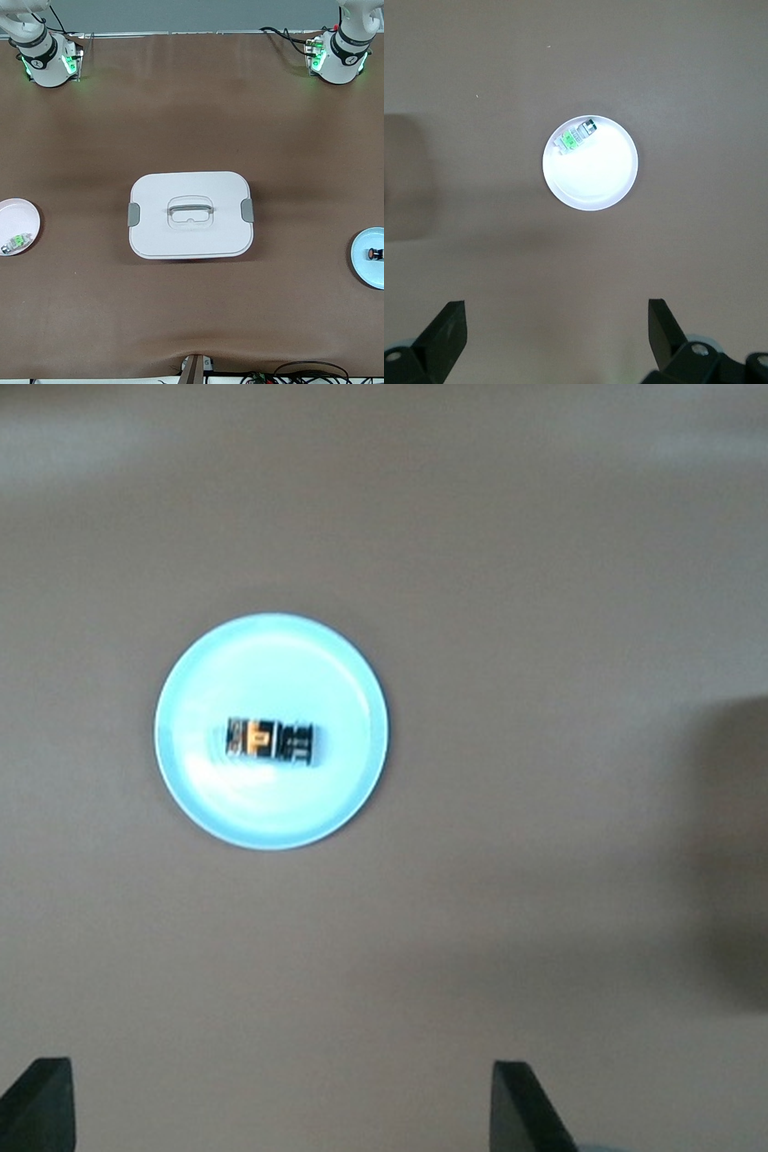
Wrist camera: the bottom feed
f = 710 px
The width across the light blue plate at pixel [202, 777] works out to nineteen centimetres.
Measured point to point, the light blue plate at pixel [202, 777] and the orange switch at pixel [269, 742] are seven centimetres apart.
